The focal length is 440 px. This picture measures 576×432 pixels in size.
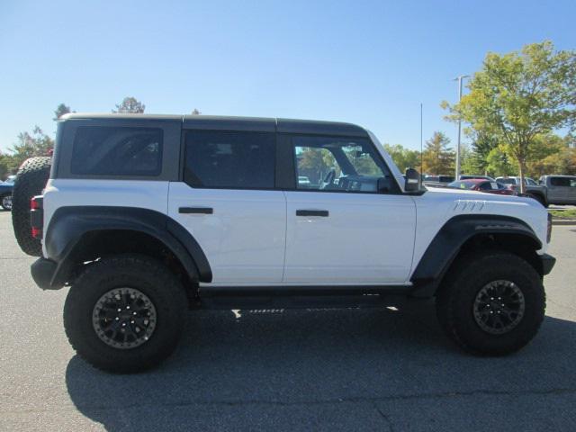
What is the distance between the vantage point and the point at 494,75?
626 inches

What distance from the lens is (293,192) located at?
3.58 m

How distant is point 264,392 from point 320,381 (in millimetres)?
458

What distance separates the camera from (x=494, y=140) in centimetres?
1912

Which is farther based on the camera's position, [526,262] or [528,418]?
[526,262]

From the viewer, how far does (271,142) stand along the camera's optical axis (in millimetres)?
3631

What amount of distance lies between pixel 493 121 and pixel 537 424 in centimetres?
1578

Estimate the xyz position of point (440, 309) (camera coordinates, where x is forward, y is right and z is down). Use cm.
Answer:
(388, 136, 83)

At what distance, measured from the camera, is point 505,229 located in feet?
12.3

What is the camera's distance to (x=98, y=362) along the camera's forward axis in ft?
10.9

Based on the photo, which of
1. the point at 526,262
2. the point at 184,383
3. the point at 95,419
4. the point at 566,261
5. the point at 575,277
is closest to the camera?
the point at 95,419

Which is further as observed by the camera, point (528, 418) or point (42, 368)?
point (42, 368)

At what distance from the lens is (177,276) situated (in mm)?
3688

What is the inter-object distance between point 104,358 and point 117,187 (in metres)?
1.30

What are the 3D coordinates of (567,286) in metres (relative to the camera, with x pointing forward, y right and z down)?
(6.22, 3.98, 1.01)

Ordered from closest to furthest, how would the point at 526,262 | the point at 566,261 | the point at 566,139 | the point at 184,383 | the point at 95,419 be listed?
the point at 95,419 < the point at 184,383 < the point at 526,262 < the point at 566,261 < the point at 566,139

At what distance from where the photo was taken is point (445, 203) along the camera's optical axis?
377cm

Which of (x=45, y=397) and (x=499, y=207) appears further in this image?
(x=499, y=207)

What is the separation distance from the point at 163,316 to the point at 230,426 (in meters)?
1.04

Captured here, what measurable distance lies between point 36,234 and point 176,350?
1.50 metres

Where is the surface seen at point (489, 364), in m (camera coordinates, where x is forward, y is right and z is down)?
(3.65, 1.68, 1.25)

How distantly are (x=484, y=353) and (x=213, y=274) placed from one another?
7.93 ft

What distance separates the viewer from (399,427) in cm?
270
